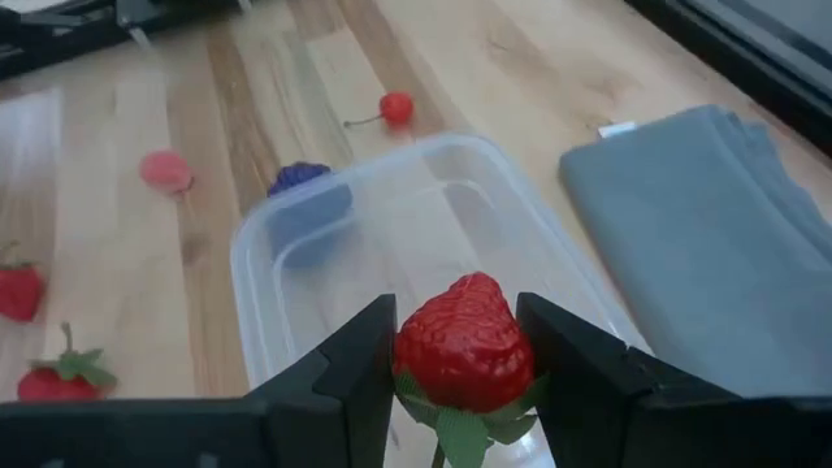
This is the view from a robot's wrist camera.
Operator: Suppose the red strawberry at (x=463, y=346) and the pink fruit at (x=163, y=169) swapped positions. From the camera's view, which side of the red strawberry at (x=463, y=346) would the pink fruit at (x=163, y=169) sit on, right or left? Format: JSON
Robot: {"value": "right"}
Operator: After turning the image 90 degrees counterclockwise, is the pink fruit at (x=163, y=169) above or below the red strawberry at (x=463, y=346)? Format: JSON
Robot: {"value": "below"}
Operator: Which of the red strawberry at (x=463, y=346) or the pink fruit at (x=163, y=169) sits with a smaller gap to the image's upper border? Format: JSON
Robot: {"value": "the pink fruit"}
